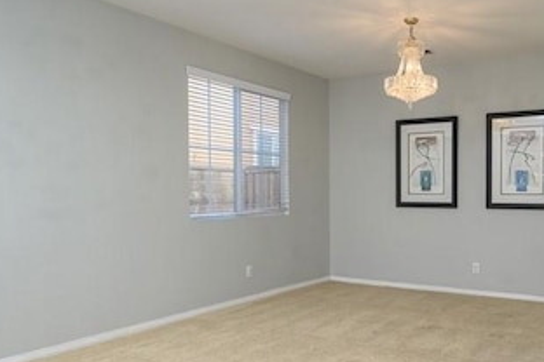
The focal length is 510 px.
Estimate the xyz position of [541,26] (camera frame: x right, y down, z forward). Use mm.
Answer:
(2389, -1379, 4279)

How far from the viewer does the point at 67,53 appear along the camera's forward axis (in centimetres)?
423

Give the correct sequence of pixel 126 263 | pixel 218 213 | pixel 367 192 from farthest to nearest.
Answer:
pixel 367 192
pixel 218 213
pixel 126 263

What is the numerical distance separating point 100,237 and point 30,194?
23.9 inches

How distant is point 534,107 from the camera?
5151mm

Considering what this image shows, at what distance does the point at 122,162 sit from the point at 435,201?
133 inches

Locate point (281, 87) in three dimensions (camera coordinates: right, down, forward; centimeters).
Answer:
(16, -106, 608)

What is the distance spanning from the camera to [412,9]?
406 centimetres

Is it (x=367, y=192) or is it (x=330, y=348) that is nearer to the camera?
(x=330, y=348)

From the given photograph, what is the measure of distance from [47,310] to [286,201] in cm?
282

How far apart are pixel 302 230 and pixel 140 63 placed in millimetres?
2691

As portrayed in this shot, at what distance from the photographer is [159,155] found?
482cm

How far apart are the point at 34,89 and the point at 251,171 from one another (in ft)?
7.55

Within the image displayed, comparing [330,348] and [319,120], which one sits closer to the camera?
[330,348]

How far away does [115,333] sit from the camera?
440cm

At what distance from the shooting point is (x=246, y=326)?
453 centimetres

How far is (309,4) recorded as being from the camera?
414cm

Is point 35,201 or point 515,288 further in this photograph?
point 515,288

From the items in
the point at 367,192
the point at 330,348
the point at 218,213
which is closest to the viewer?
the point at 330,348

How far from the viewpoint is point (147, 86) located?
4.74 m

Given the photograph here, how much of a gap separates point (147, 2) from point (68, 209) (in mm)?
1706

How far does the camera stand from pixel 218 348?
12.8 ft

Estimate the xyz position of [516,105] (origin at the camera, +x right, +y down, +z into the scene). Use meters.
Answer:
(2.68, -0.84, 5.28)
